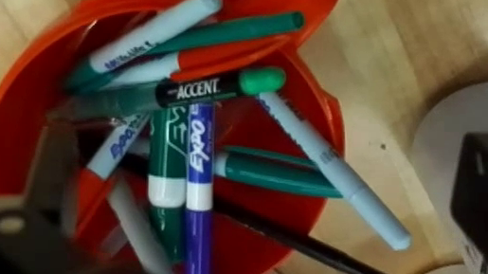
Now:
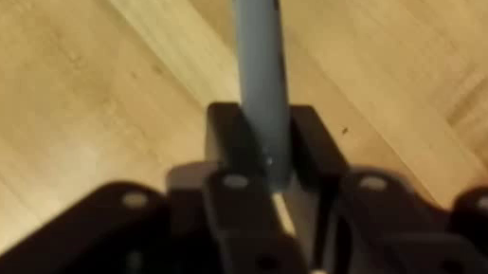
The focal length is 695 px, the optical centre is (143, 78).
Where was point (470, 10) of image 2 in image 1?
out of view
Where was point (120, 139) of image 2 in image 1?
out of view
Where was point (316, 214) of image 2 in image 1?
on the gripper
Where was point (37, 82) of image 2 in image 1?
out of view
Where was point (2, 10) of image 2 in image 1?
out of view
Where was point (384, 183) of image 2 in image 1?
on the gripper
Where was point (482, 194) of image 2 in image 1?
on the gripper
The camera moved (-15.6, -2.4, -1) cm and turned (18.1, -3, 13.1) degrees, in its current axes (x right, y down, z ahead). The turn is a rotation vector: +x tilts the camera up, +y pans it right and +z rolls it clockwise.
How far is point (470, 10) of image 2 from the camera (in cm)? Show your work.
Same point in image 1: out of view, so can't triangulate
Depth by eye ≈ 31.7 cm
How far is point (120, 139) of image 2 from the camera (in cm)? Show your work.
Same point in image 1: out of view, so can't triangulate
Depth by eye ≈ 33.0 cm
